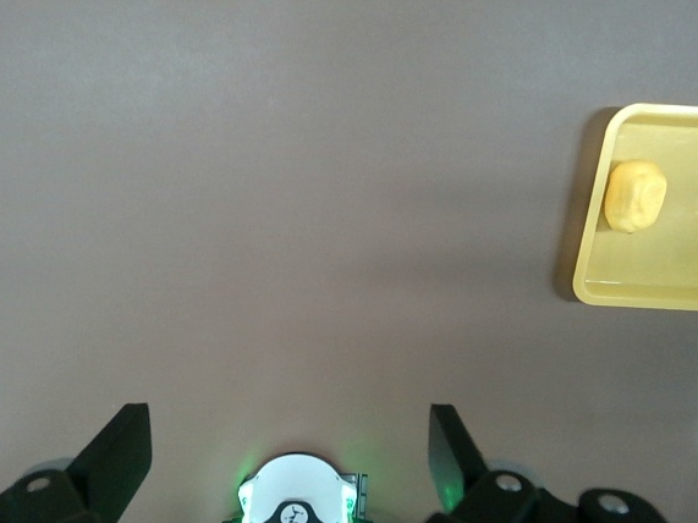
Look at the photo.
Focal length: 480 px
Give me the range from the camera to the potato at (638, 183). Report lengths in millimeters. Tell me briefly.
The distance between the lens and the potato at (638, 183) is 569 millimeters.
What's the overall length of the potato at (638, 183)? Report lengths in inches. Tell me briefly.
The span of the potato at (638, 183) along its longest direction is 3.6 inches.
